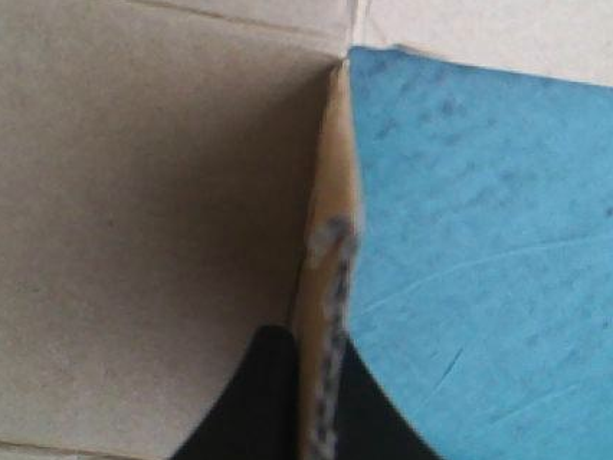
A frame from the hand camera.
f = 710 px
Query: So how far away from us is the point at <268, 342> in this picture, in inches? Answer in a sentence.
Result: Looking through the camera, the point at <268, 342> is about 4.4 inches away.
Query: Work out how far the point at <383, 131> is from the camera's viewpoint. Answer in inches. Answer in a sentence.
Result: Measured from the camera, the point at <383, 131> is 6.5 inches away.
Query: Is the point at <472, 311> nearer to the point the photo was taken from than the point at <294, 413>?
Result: no
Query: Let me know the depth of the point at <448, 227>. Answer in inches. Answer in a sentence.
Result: The depth at the point at <448, 227> is 7.0 inches.
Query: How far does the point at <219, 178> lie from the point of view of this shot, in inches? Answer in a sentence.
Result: In camera coordinates, the point at <219, 178> has a depth of 6.4 inches.
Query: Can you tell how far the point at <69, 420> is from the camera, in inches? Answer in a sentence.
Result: The depth of the point at <69, 420> is 7.0 inches.
